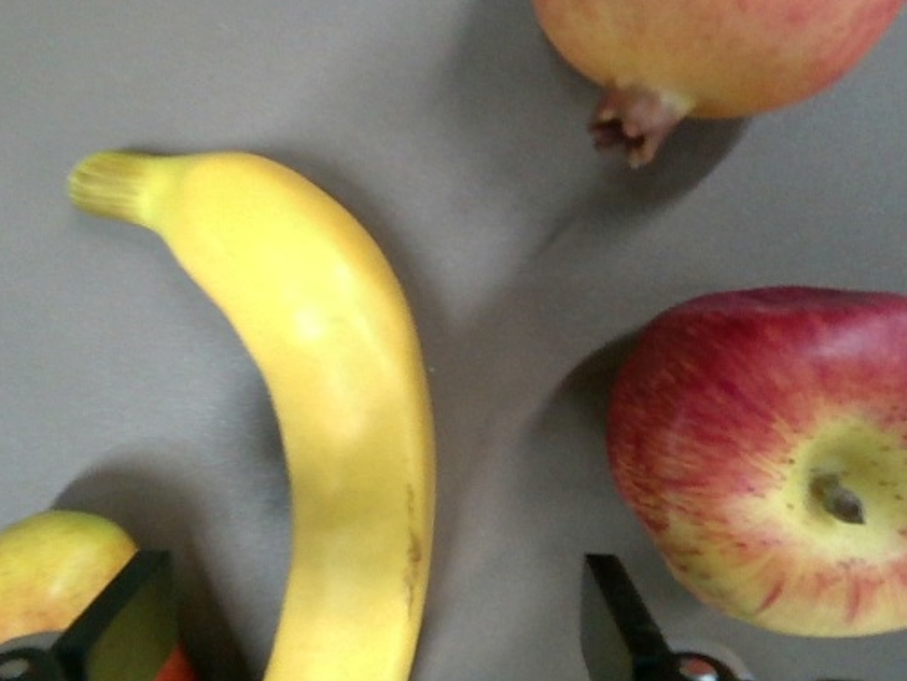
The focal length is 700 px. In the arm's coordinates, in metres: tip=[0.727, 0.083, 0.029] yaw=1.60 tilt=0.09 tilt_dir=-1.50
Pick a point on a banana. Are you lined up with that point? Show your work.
Banana: at (284, 261)
Going straight down, the gripper lands at: (377, 592)
Gap right in the image ≈ -0.018 m
Gap up in the image ≈ 0.079 m
Image right, in the arm's axes = (cos(yaw), sin(yaw)) = (cos(1.60), sin(1.60)) = (-0.029, 1.000)
Image up, in the arm's axes = (-sin(yaw), cos(yaw)) = (-1.000, -0.029)
Move = gap right × image right + gap up × image up = -0.018 × (-0.029, 1.000) + 0.079 × (-1.000, -0.029) = (-0.078, -0.020) m
Target = tip + move = (0.727, 0.083) + (-0.078, -0.020) = (0.649, 0.063) m
Length of the move = √((-0.078)² + (-0.020)²) = 0.081 m
Lined up (within 0.02 m)? 0.081 ≥ 0.02, so no
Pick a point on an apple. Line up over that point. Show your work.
Apple: at (803, 429)
Going straight down, the gripper lands at: (377, 592)
Gap right in the image ≈ 0.080 m
Gap up in the image ≈ 0.048 m
Image right, in the arm's axes = (cos(yaw), sin(yaw)) = (cos(1.60), sin(1.60)) = (-0.029, 1.000)
Image up, in the arm's axes = (-sin(yaw), cos(yaw)) = (-1.000, -0.029)
Move = gap right × image right + gap up × image up = 0.080 × (-0.029, 1.000) + 0.048 × (-1.000, -0.029) = (-0.050, 0.079) m
Target = tip + move = (0.727, 0.083) + (-0.050, 0.079) = (0.677, 0.162) m
Length of the move = √((-0.050)² + 0.079²) = 0.093 m
Lined up before moving (within 0.02 m)? 0.093 ≥ 0.02, so no
